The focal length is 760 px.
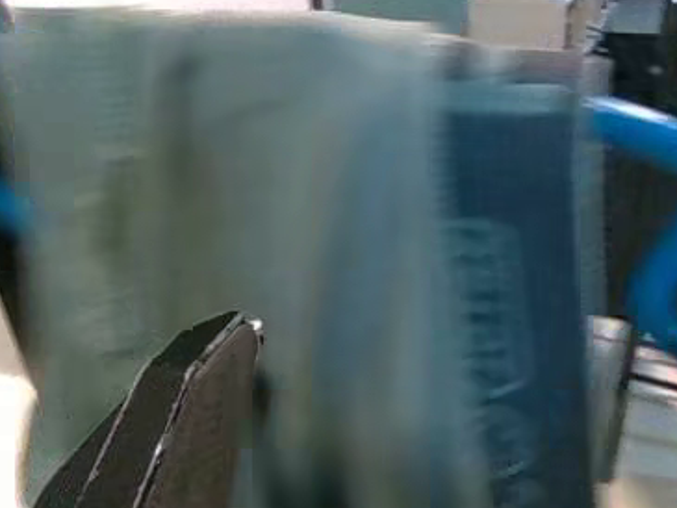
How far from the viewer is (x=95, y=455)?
8.0 cm

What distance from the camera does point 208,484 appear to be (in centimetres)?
9.0

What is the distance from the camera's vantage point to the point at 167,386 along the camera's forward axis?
0.088 meters

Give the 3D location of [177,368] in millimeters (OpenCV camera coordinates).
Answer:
(-19, 13, 91)

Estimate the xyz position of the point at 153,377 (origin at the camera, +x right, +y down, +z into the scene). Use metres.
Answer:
(-0.021, 0.014, 0.090)

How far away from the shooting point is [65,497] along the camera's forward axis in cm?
7.6

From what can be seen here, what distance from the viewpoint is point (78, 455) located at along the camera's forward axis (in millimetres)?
81

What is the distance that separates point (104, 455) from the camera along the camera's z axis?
0.080m

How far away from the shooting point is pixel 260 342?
0.117 metres

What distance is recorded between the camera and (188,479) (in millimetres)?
84

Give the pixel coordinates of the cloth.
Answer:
[266,260]
